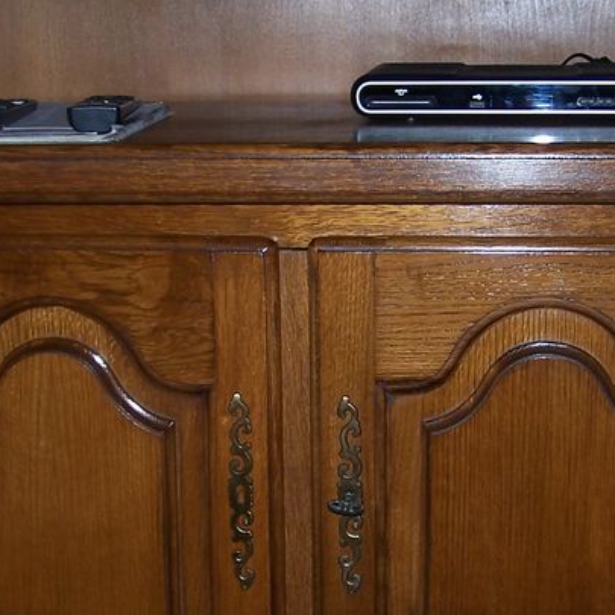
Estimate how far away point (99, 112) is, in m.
1.508
